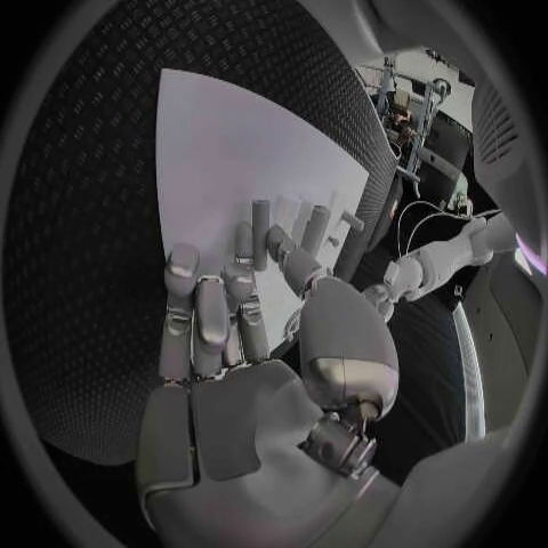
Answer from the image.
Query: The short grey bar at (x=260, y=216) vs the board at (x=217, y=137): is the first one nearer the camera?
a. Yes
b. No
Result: b.
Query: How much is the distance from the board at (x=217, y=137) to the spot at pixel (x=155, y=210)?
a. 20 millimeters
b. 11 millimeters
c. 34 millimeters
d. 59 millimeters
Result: d.
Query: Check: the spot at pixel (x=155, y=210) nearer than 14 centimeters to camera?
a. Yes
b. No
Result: a.
